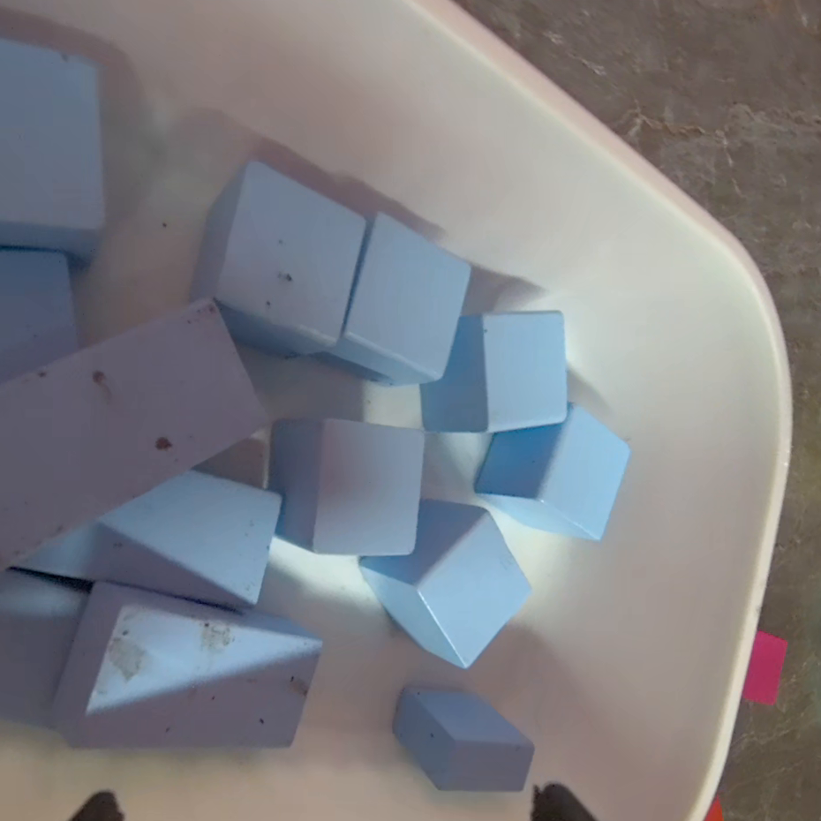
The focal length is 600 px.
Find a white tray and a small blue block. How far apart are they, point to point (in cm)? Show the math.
White tray: pixel (763, 469), depth ≈ 16.5 cm
Small blue block: pixel (463, 739), depth ≈ 16.4 cm
Difference in the image plane ≈ 10.8 cm
Depth difference = 16.5 − 16.4 = 0.1 cm
Straight-line distance = √(difference in the image plane² + depth difference²) = √(10.8² + 0.1²) = 10.8 cm
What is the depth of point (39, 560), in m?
0.126
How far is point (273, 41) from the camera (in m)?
0.116
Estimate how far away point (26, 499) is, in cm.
11.1
